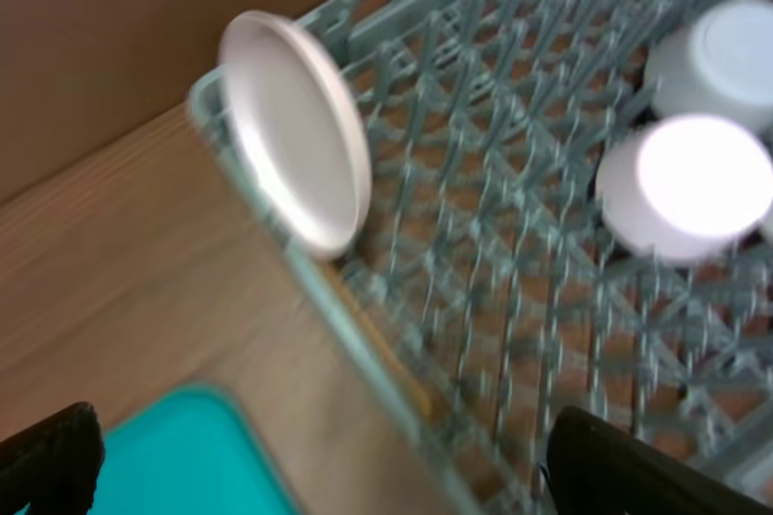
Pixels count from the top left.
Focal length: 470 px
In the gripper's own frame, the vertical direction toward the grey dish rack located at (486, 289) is down.
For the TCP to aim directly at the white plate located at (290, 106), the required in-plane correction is 2.7cm left and 2.8cm up.
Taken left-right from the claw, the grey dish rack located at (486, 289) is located 14.7cm right.
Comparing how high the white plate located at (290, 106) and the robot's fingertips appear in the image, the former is higher.
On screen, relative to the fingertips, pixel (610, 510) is lower.
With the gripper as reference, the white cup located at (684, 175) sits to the right.
